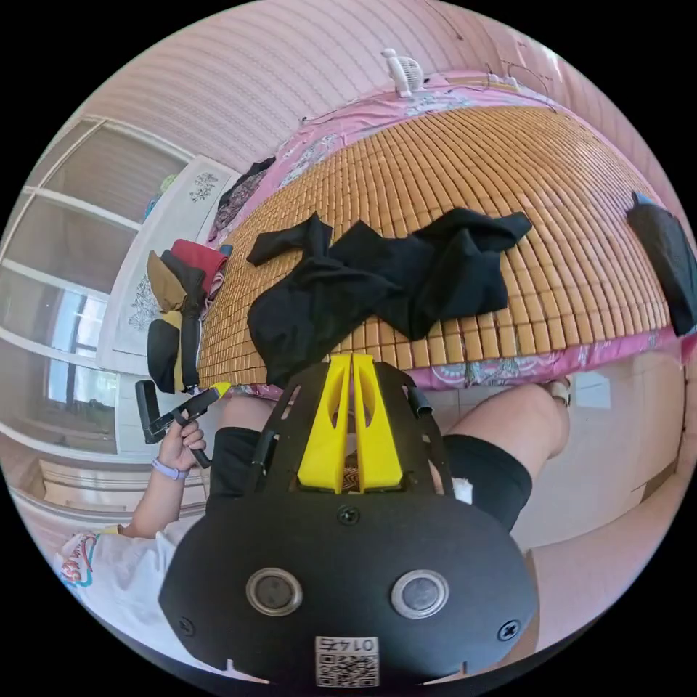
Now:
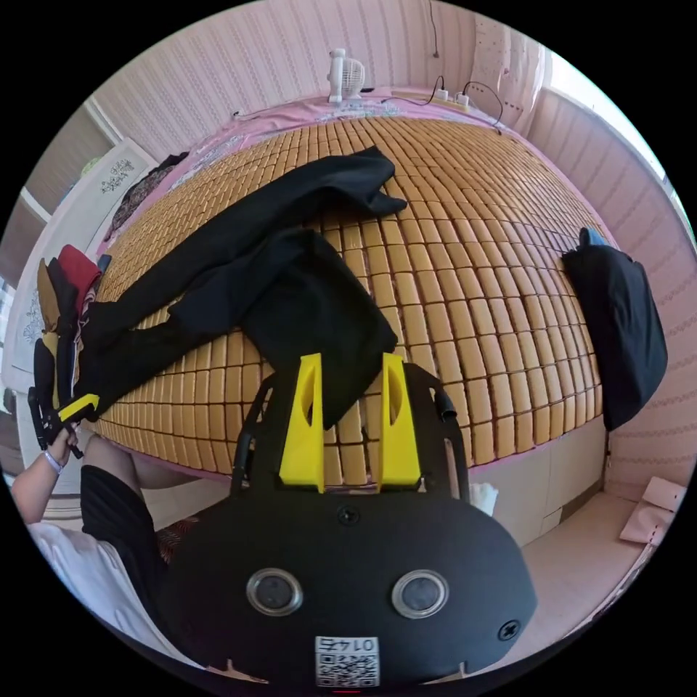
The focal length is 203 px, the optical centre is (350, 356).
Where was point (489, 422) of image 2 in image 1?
[607, 311]
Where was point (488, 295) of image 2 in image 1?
[588, 237]
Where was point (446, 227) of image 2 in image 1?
[552, 195]
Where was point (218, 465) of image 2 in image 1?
[432, 358]
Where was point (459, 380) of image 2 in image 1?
[586, 284]
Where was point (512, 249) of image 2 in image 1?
[594, 208]
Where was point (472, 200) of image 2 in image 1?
[561, 175]
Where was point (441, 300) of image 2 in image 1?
[565, 239]
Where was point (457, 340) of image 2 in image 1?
[579, 262]
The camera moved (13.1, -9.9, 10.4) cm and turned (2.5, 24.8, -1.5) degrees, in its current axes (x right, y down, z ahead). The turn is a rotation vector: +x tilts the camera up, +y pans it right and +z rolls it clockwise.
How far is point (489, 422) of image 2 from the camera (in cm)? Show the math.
In image 1: (607, 311)
Lens distortion: too large to triangulate
Depth ≈ 14.7 cm
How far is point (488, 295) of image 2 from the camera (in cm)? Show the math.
In image 1: (588, 237)
Lens distortion: too large to triangulate
Depth ≈ 17.2 cm
